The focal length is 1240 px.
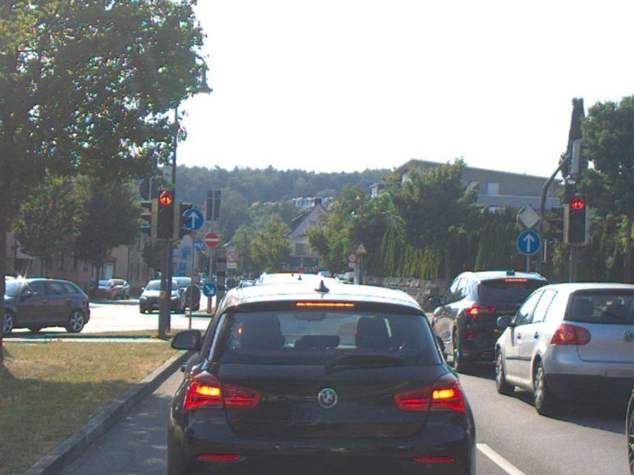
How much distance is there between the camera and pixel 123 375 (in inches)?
660

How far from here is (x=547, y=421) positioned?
13.3 metres

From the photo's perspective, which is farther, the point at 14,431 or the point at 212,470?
the point at 14,431

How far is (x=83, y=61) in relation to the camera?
53.8ft

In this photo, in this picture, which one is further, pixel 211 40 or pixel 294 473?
pixel 211 40

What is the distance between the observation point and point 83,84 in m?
16.9

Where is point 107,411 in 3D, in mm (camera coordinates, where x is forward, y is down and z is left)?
(12544, 1693, 2136)

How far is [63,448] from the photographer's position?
32.4 feet

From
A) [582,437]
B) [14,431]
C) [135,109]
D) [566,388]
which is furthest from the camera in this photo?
[135,109]

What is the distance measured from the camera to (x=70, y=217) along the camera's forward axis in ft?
256

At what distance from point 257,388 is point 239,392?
0.43 ft

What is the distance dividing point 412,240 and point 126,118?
4694 cm

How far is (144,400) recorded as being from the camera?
1512 centimetres

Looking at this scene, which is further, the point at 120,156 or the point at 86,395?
the point at 120,156

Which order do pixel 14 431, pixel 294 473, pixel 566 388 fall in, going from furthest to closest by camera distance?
1. pixel 566 388
2. pixel 14 431
3. pixel 294 473

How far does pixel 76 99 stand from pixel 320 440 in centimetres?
1132

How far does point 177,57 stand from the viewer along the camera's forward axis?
18.4 metres

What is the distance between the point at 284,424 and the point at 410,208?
57.0m

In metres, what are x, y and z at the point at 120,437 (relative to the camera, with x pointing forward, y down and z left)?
(11.55, 1.78, 1.85)

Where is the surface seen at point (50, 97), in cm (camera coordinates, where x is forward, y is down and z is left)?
(1638, -177, 353)

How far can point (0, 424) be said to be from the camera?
36.6 feet

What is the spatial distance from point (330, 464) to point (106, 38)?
12.0m

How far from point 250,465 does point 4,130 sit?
49.6ft
